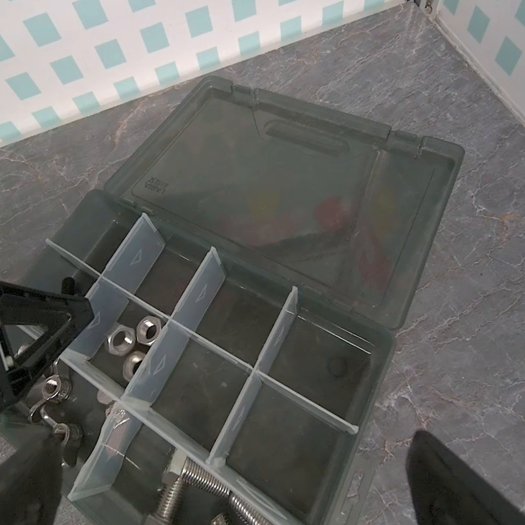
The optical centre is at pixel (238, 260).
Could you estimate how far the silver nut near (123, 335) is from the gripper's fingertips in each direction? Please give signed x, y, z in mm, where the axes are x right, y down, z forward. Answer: [-100, 19, 233]
